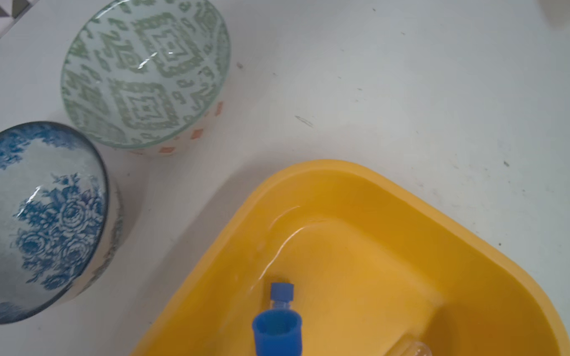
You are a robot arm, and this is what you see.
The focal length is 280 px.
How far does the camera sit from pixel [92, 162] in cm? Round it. 20 cm
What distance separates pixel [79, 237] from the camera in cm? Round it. 19 cm
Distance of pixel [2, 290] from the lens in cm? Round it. 16 cm
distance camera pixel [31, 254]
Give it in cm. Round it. 18 cm
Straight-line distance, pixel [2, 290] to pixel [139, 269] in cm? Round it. 8 cm
